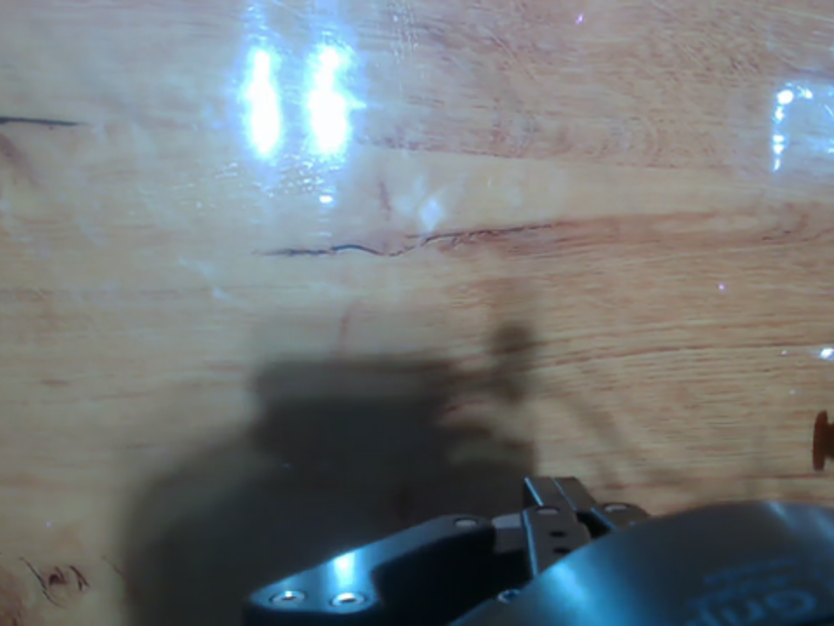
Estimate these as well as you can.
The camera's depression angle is 79°.
